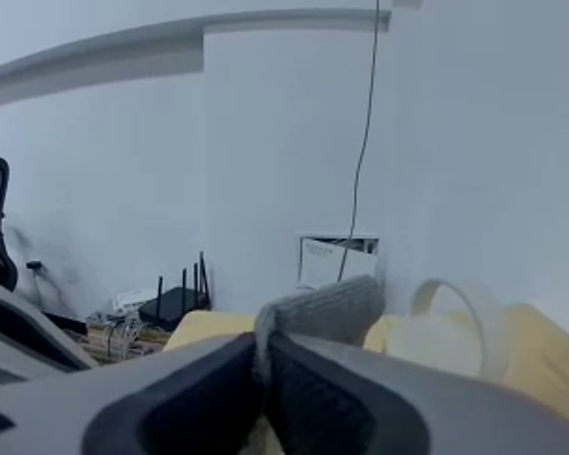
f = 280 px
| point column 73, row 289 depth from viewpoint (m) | 1.304 |
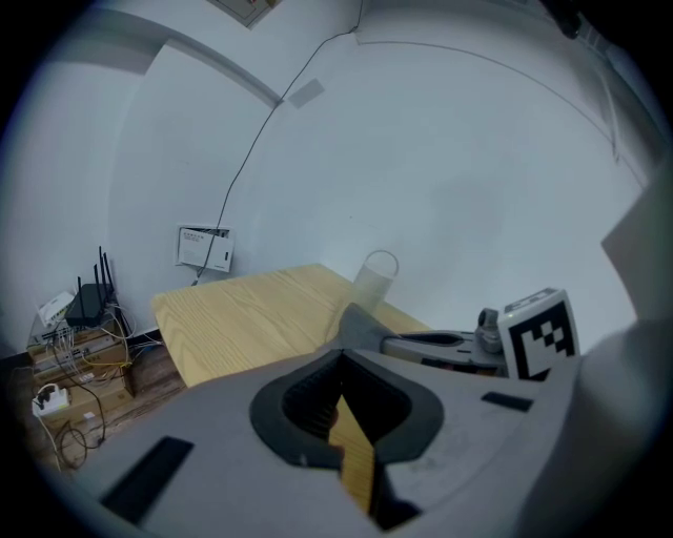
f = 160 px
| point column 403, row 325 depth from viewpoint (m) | 0.496 |
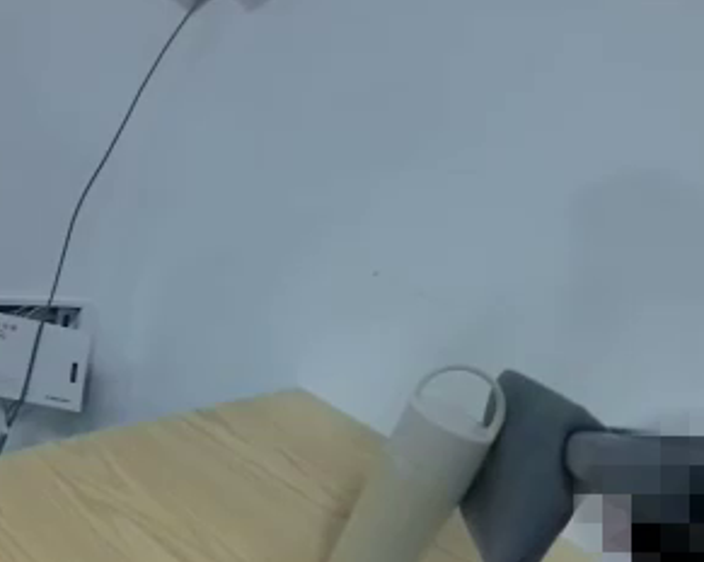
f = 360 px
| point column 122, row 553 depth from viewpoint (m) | 0.187 |
